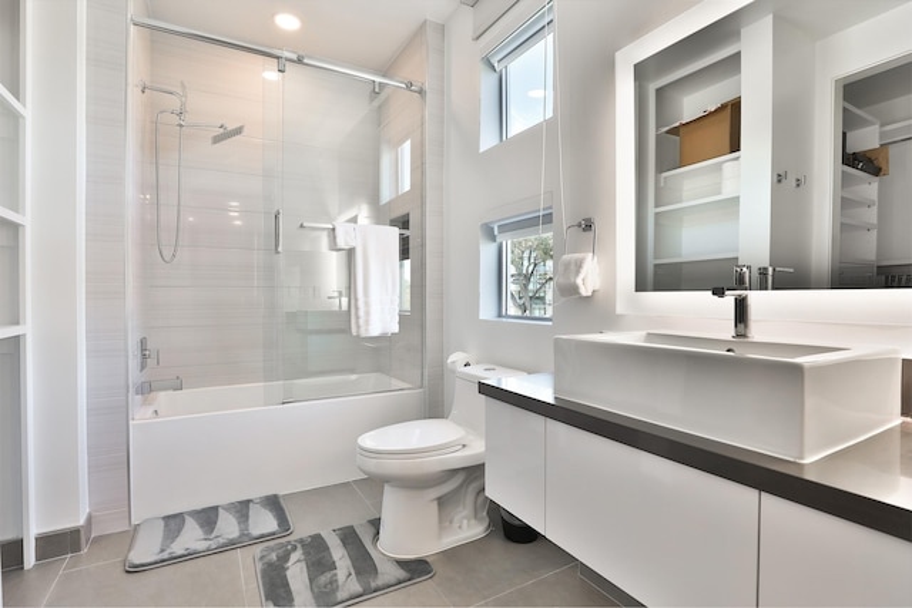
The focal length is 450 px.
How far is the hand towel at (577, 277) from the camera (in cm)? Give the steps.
Opposite edges: (555, 277), (599, 277)
True size ~ 16.4 cm
Apparent size = 599 - 555 = 44 px
Distance = focal length * true size / apparent size = 450 * 16.4 / 44 = 167.7 cm
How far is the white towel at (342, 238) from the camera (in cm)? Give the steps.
Opposite edges: (344, 222), (344, 250)
True size ~ 16.4 cm
Apparent size = 250 - 222 = 28 px
Distance = focal length * true size / apparent size = 450 * 16.4 / 28 = 263.6 cm
